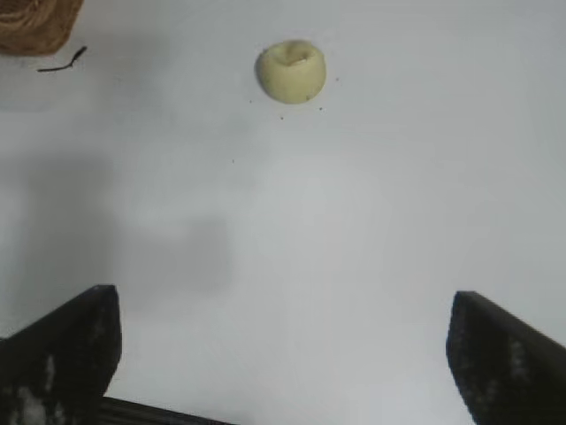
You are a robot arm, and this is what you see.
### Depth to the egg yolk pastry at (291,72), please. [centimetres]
Roughly 40.2 cm.

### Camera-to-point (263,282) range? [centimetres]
Roughly 37.0 cm.

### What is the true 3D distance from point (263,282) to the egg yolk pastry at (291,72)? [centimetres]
Roughly 18.4 cm.

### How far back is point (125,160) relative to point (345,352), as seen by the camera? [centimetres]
Roughly 5.4 cm.

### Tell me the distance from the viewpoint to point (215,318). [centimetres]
Roughly 35.8 cm.

